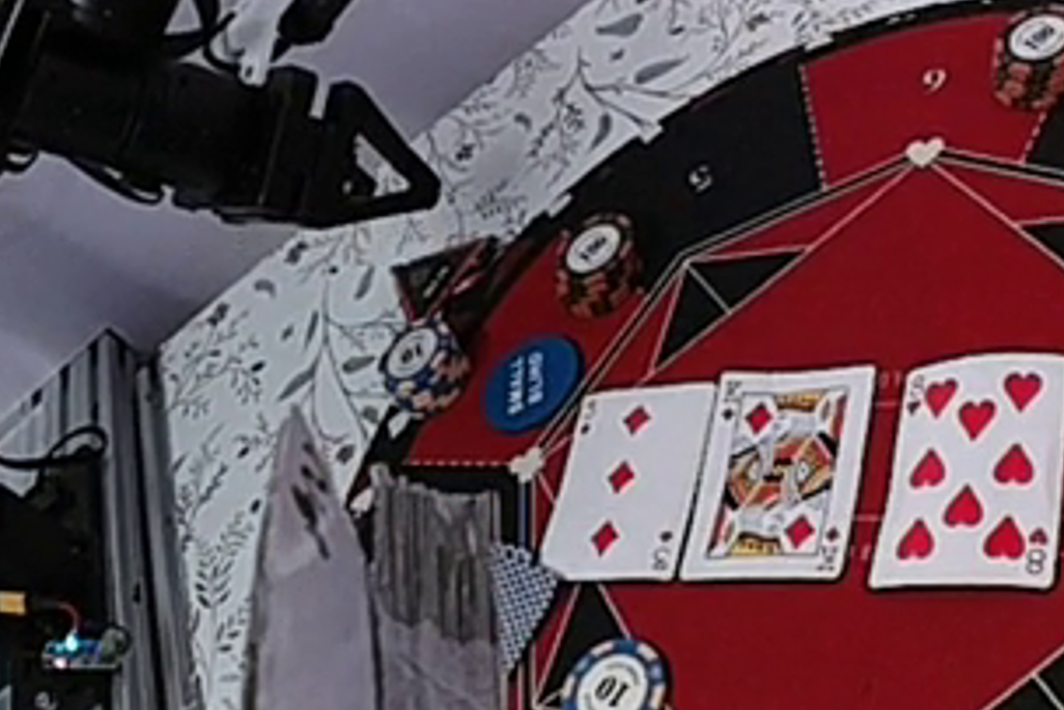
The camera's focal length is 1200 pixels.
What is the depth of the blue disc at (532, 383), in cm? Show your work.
Physical span ≈ 5.0 cm
Edges: (491, 424), (573, 343)
Span in pixels = √((573 − 491)² + (424 − 343)²) = 115 px
Distance from the camera = focal length × physical span / span in pixels = 1200 × 5.0 / 115 = 52.2 cm
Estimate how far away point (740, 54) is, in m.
0.575
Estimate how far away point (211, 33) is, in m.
0.516
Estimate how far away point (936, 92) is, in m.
0.472
